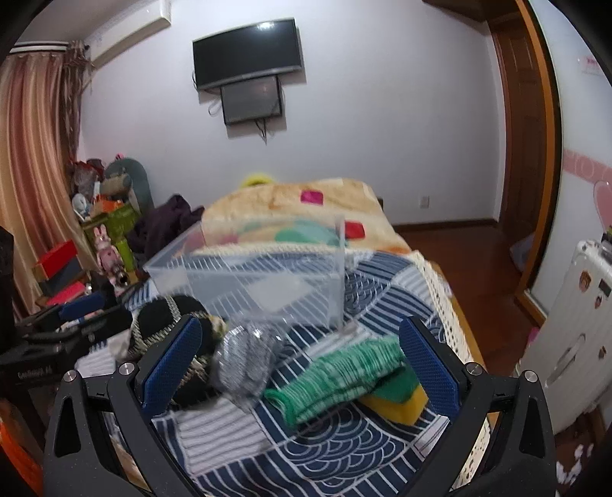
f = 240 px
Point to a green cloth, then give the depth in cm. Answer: (344, 374), 14.9 cm
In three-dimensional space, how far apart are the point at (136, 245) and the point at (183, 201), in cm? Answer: 29.1 cm
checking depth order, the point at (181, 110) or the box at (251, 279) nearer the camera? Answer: the box at (251, 279)
